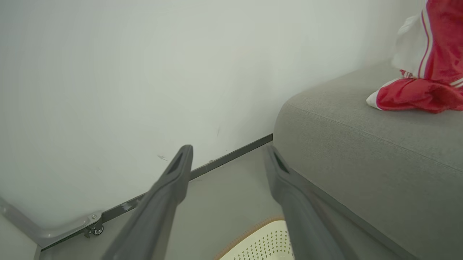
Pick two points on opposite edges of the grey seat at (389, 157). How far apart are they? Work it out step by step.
Actual size ≈ 30.0 cm
Endpoints: (352, 211), (422, 111)
Apparent size = √((422 − 352)² + (211 − 111)²) = 122 px
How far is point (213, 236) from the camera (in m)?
0.615
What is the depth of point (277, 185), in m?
0.079
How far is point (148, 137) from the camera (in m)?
0.674
